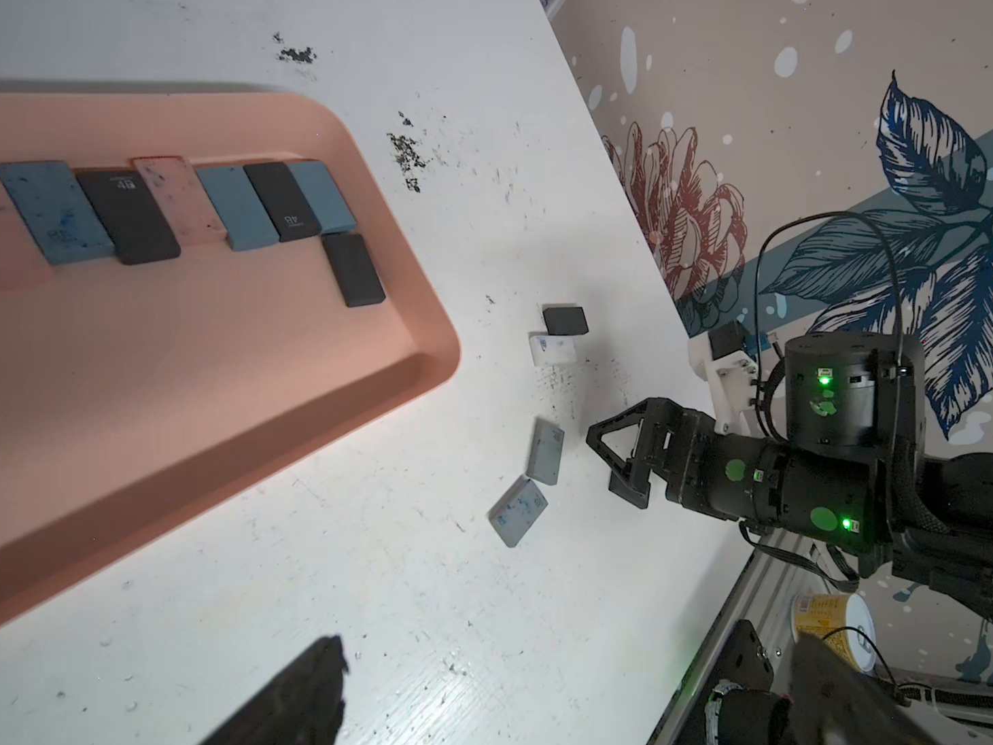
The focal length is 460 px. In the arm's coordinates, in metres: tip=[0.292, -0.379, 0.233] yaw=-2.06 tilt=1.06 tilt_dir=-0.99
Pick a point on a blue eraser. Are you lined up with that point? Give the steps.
Blue eraser: pixel (43, 189)
Where the gripper would land if lowered vertically: (302, 626)
Gap right in the picture ≈ -0.150 m
Gap up in the picture ≈ 0.180 m
Picture right, in the arm's axes = (cos(yaw), sin(yaw)) = (cos(-2.06), sin(-2.06)) = (-0.470, -0.883)
Picture up, in the arm's axes = (-sin(yaw), cos(yaw)) = (0.883, -0.470)
Move = gap right × picture right + gap up × picture up = -0.150 × (-0.470, -0.883) + 0.180 × (0.883, -0.470) = (0.229, 0.048) m
New position = tip + move = (0.292, -0.379) + (0.229, 0.048) = (0.521, -0.331) m
Distance to move = √(0.229² + 0.048²) = 0.234 m
Lined up (within 0.02 m)? 0.234 ≥ 0.02, so no
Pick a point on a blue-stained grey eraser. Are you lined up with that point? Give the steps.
Blue-stained grey eraser: pixel (315, 180)
Where the gripper would land if lowered vertically: (302, 626)
Gap right in the picture ≈ -0.046 m (as if seen from straight overhead; perspective puts the point's pixel right of the landing spot)
Gap up in the picture ≈ 0.252 m
Picture right, in the arm's axes = (cos(yaw), sin(yaw)) = (cos(-2.06), sin(-2.06)) = (-0.470, -0.883)
Picture up, in the arm's axes = (-sin(yaw), cos(yaw)) = (0.883, -0.470)
Move = gap right × picture right + gap up × picture up = -0.046 × (-0.470, -0.883) + 0.252 × (0.883, -0.470) = (0.244, -0.078) m
New position = tip + move = (0.292, -0.379) + (0.244, -0.078) = (0.536, -0.457) m
Distance to move = √(0.244² + (-0.078)²) = 0.256 m
Lined up (within 0.02 m)? 0.256 ≥ 0.02, so no
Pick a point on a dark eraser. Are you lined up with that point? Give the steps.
Dark eraser: pixel (346, 248)
Where the gripper would land if lowered vertically: (302, 626)
Gap right in the picture ≈ -0.019 m (as if seen from straight overhead; perspective puts the point's pixel right of the landing spot)
Gap up in the picture ≈ 0.214 m
Picture right, in the arm's axes = (cos(yaw), sin(yaw)) = (cos(-2.06), sin(-2.06)) = (-0.470, -0.883)
Picture up, in the arm's axes = (-sin(yaw), cos(yaw)) = (0.883, -0.470)
Move = gap right × picture right + gap up × picture up = -0.019 × (-0.470, -0.883) + 0.214 × (0.883, -0.470) = (0.198, -0.084) m
New position = tip + move = (0.292, -0.379) + (0.198, -0.084) = (0.490, -0.463) m
Distance to move = √(0.198² + (-0.084)²) = 0.215 m
Lined up (within 0.02 m)? 0.215 ≥ 0.02, so no
